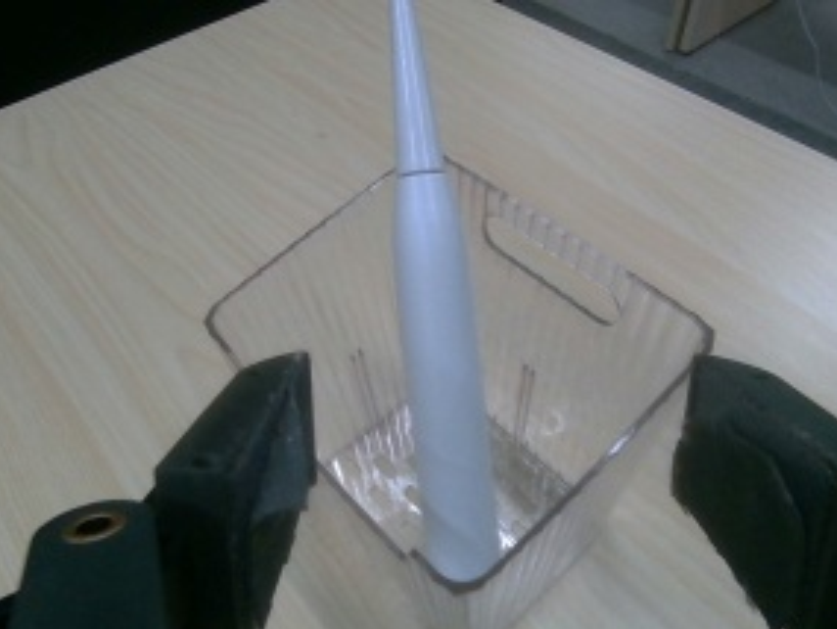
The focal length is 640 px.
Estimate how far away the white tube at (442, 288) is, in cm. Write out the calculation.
Physical span: about 2.2 cm
Opposite edges: (396, 294), (469, 286)
Span in pixels = sqrt((469 - 396)^2 + (294 - 286)^2) = 73 px
Depth = focal length * physical span / span in pixels = 640 * 2.2 / 73 = 19.3 cm
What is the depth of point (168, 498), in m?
0.066
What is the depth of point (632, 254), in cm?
33.4
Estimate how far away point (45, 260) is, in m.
0.349
